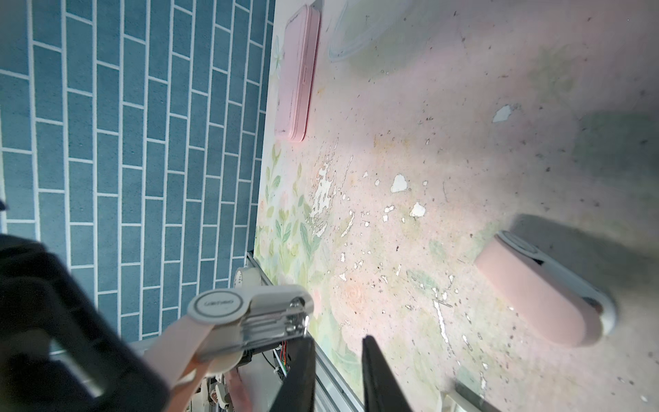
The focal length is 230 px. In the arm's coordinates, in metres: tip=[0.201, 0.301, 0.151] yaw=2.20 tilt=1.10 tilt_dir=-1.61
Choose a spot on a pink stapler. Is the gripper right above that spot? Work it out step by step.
Pink stapler: pixel (228, 323)
Where the gripper would land: (332, 348)
Offset right in the picture ≈ -0.024 m
Offset up in the picture ≈ 0.009 m
Picture right, in the arm's axes = (cos(yaw), sin(yaw)) = (cos(2.20), sin(2.20)) = (-0.589, 0.808)
Picture up, in the arm's axes = (-sin(yaw), cos(yaw)) = (-0.808, -0.589)
Move = offset right · picture right + offset up · picture up = -0.024 · (-0.589, 0.808) + 0.009 · (-0.808, -0.589) = (0.007, -0.025) m
New position = tip + move = (0.201, 0.301) + (0.007, -0.025) = (0.208, 0.276) m
Distance to move = √(0.007² + (-0.025)²) = 0.026 m
Lined up (within 0.02 m)? 0.026 ≥ 0.02, so no
